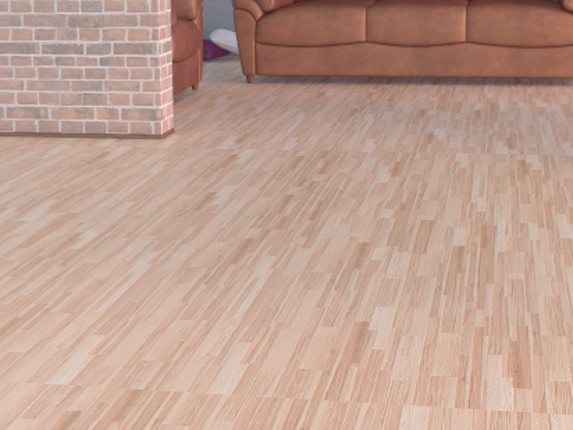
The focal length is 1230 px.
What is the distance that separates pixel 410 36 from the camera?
6877mm

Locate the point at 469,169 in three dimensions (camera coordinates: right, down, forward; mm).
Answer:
(673, -171, 4564)

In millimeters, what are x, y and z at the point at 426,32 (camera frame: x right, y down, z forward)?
(783, -1019, 6858)

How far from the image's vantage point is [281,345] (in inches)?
106

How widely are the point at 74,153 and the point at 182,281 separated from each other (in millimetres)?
1939

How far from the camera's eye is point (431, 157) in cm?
479

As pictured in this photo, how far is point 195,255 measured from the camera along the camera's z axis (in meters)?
3.42

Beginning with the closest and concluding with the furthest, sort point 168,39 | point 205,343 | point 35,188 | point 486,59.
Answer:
point 205,343, point 35,188, point 168,39, point 486,59

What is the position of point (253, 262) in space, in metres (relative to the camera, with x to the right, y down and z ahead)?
(-0.09, 0.12, 3.34)

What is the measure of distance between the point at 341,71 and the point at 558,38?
122cm

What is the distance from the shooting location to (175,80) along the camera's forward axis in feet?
20.7

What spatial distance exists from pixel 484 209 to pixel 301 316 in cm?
123

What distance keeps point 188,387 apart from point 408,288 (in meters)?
0.82

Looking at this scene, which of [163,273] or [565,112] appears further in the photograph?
[565,112]

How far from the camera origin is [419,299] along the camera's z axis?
9.83 feet

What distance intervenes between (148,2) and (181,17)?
151cm

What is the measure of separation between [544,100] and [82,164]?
8.69 feet

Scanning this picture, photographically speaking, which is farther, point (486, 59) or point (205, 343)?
point (486, 59)

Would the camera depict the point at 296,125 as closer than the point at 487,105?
Yes

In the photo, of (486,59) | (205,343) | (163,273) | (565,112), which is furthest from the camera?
(486,59)

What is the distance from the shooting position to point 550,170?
4.53m

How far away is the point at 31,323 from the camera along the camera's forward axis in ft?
9.34

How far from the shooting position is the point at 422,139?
519 centimetres
